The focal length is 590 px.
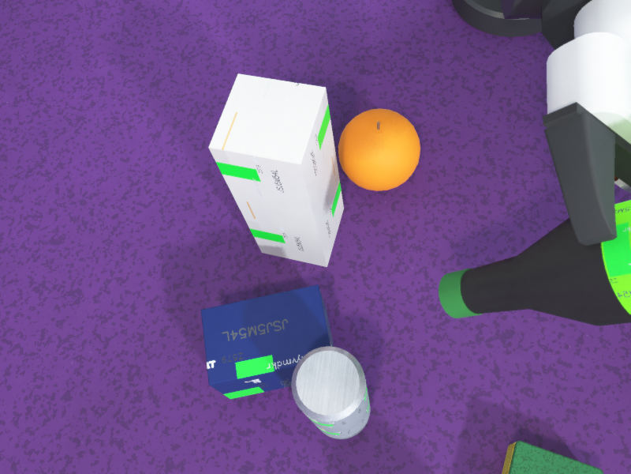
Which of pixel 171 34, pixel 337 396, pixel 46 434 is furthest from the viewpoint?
pixel 171 34

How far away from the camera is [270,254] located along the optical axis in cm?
60.9

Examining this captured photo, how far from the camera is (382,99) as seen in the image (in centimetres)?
67.2

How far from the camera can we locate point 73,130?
0.70 meters

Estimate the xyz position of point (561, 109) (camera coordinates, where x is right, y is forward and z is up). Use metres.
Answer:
(0.120, 0.286, 0.062)

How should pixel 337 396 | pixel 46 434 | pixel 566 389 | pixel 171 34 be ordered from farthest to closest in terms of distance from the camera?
pixel 171 34, pixel 46 434, pixel 566 389, pixel 337 396

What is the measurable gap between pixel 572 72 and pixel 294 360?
30.0 cm

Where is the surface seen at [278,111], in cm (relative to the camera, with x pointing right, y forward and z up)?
(-2.7, 43.3, 9.2)

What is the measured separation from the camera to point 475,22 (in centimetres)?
68.7

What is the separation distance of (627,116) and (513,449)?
0.30 metres

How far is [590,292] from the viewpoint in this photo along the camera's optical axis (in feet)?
0.94

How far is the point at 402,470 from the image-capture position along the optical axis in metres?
0.51

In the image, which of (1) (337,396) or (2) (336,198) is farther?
(2) (336,198)

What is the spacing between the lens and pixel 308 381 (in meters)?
0.42

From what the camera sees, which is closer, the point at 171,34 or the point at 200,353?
the point at 200,353

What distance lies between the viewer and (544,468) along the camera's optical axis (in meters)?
0.47

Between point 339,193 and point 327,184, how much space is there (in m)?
0.06

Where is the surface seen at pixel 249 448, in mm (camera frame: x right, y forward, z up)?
(-60, 533, -191)

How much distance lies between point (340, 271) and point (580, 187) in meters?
0.33

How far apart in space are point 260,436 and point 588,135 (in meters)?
0.39

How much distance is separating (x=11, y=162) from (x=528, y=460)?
0.63 metres

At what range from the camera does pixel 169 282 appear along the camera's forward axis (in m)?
0.61

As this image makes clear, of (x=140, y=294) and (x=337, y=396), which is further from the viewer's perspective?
(x=140, y=294)
